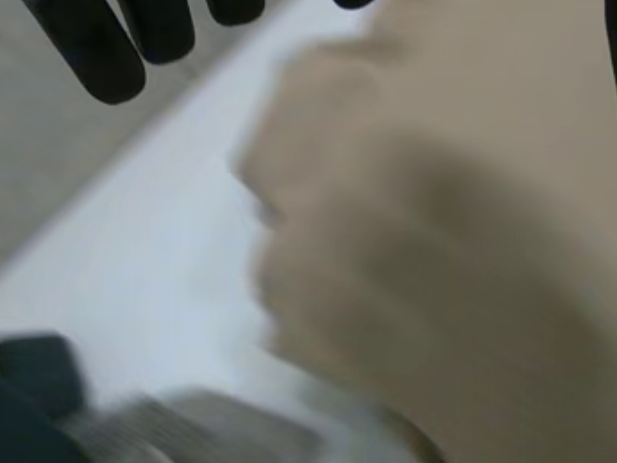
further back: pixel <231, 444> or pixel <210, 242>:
pixel <210, 242>
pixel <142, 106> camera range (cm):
65.9
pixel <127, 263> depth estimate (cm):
48.2
